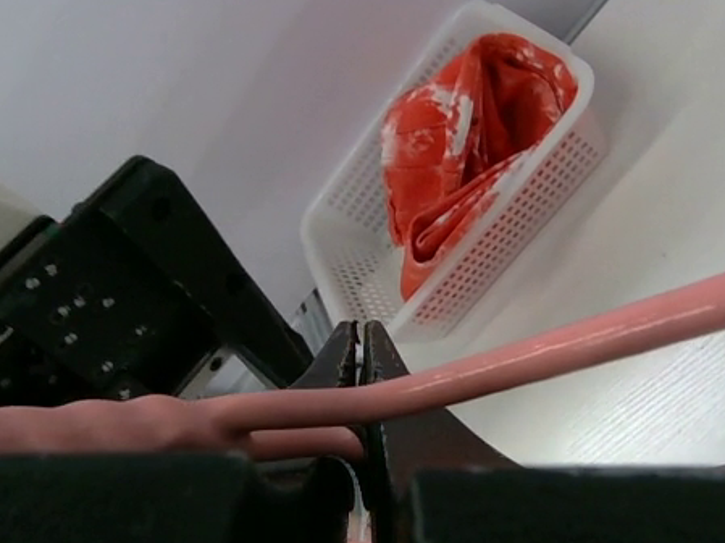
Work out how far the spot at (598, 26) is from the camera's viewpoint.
26.1 inches.
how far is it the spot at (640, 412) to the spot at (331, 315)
12.4 inches.
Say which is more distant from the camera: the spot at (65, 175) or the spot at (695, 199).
The spot at (65, 175).
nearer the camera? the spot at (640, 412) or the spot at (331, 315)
The spot at (640, 412).
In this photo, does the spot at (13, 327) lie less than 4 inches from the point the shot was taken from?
No.
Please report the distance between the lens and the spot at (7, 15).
22.4 inches.
